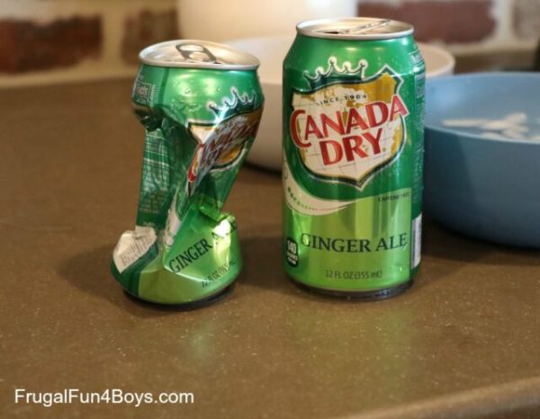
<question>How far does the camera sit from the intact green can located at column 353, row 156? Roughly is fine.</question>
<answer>58 cm</answer>
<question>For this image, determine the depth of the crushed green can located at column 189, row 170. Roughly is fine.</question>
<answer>58 cm</answer>
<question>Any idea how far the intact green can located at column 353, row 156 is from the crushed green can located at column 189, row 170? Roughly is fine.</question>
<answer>7 cm</answer>
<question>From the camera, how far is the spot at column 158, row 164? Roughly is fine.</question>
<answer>60 cm</answer>
